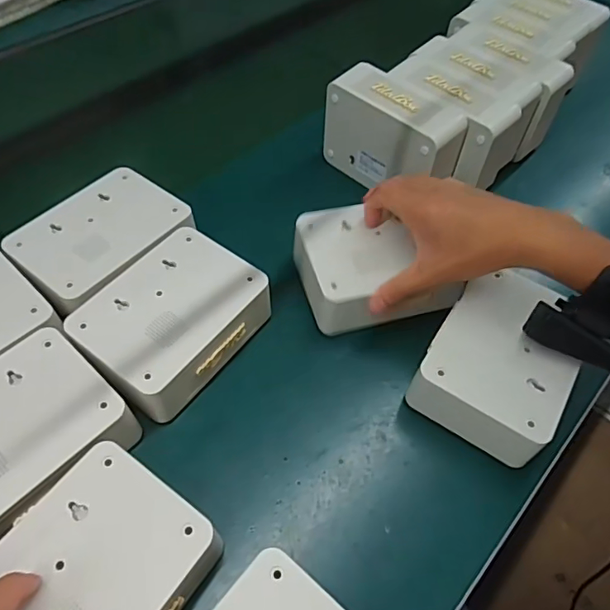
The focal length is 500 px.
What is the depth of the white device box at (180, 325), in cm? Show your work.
Opposite edges: (108, 380), (234, 254)
Actual size ≈ 15.3 cm
Size in pixels = sqrt((234 - 108)^2 + (380 - 254)^2) = 178 px
Distance from the camera = focal length * actual size / size in pixels = 500 * 15.3 / 178 = 43.0 cm
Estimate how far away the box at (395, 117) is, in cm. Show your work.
Opposite edges: (323, 125), (467, 125)
Actual size ≈ 15.1 cm
Size in pixels = 467 - 323 = 144 px
Distance from the camera = focal length * actual size / size in pixels = 500 * 15.1 / 144 = 52.4 cm
